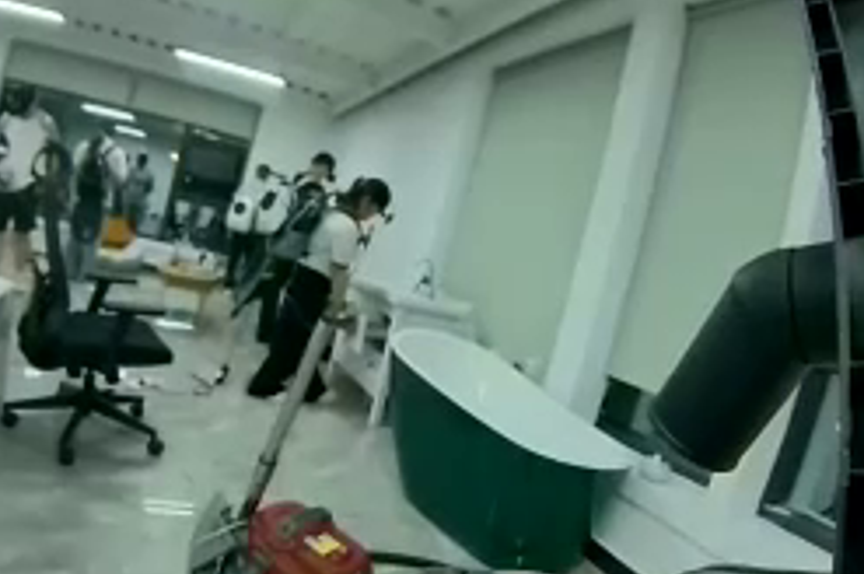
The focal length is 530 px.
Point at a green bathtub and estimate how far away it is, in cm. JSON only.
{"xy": [494, 460], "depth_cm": 178.4}
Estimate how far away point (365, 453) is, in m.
2.59
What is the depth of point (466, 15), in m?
3.62
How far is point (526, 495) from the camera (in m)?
1.73
